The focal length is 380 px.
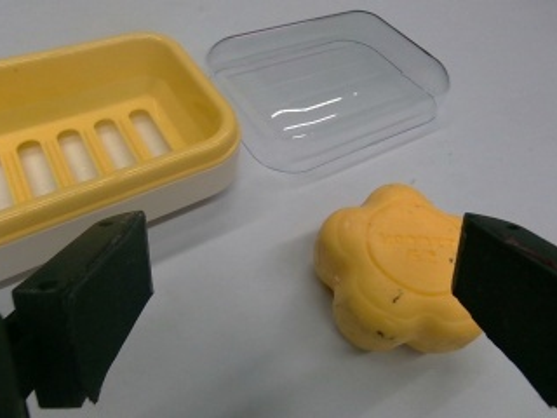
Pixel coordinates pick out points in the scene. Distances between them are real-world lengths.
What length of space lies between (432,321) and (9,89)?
0.646 feet

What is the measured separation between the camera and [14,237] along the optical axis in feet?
0.393

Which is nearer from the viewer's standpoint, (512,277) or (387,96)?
(512,277)

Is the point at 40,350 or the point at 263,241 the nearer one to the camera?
the point at 40,350

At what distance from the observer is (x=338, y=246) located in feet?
0.438

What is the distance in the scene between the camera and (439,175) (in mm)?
205

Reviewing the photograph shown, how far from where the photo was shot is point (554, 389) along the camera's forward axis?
0.067 meters

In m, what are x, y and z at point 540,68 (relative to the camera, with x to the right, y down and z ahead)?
(0.195, -0.105, 0.286)

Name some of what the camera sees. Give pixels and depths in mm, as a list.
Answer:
- flower-shaped soap (397, 265): 127 mm

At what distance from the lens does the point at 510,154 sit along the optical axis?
0.730 ft

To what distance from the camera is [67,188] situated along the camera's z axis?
125 millimetres

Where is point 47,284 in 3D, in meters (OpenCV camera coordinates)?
(-0.039, 0.013, 0.062)

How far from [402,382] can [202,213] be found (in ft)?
0.345

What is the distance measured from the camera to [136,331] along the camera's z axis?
0.136m

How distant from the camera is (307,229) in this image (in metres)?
0.173

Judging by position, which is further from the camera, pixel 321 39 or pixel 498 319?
pixel 321 39

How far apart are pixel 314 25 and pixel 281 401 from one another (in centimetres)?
25.7

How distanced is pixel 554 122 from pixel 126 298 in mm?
279
